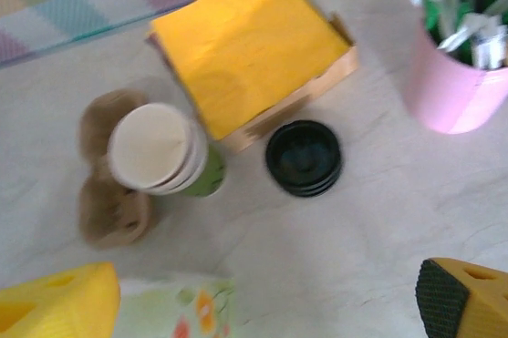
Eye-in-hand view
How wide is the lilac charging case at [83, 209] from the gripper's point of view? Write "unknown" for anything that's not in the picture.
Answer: unknown
Give me the range from the camera to the lids at [304, 158]. Write "unknown" for anything that's not in the picture.
Answer: 429 millimeters or so.
Find the straw cup. Give the pixel, then the depth in mm. Write "unknown" for anything that's not in the picture.
Answer: [454, 89], 321 millimeters
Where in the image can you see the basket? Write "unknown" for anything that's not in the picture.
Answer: unknown
